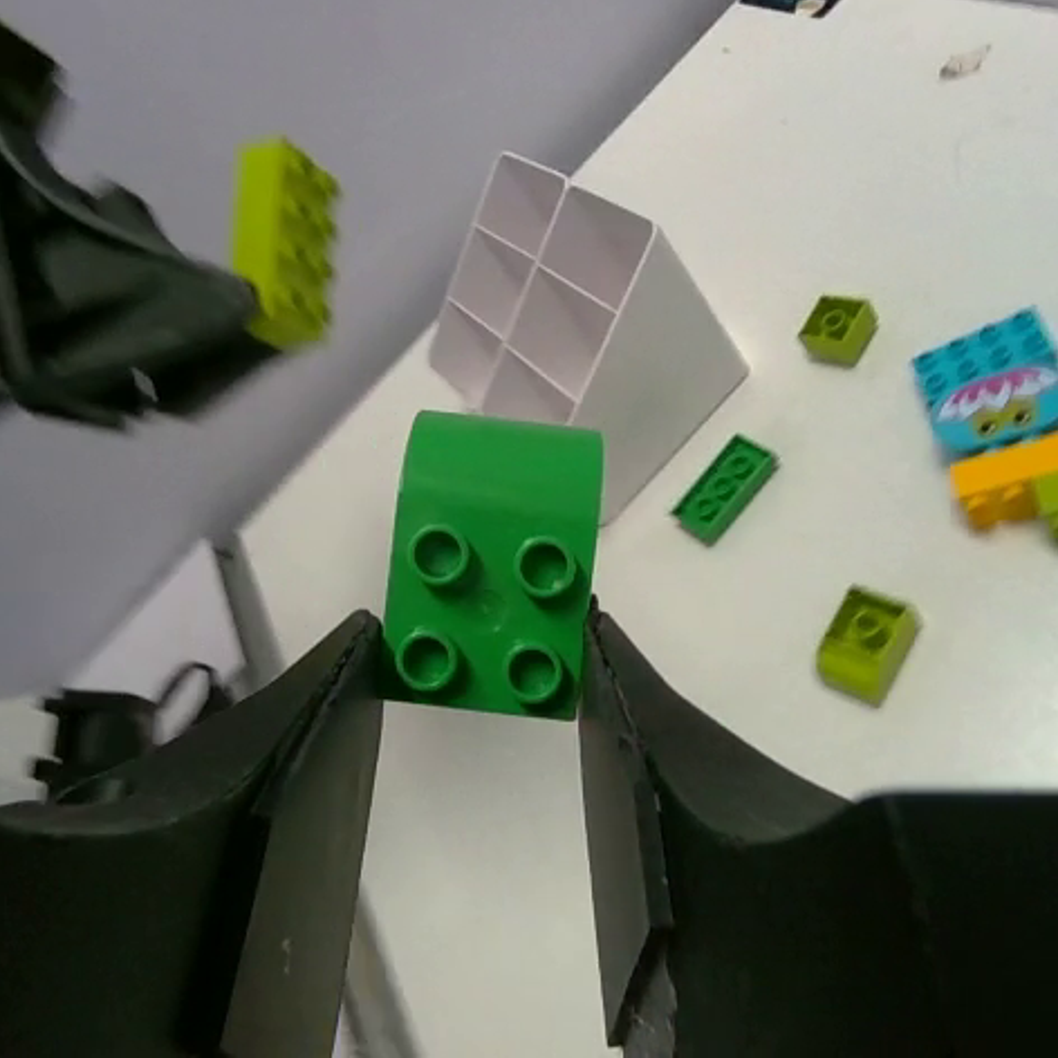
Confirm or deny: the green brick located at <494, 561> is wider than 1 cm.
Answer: yes
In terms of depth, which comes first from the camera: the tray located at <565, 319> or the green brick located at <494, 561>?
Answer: the green brick
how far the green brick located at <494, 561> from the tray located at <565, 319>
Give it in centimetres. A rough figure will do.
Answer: roughly 47 cm
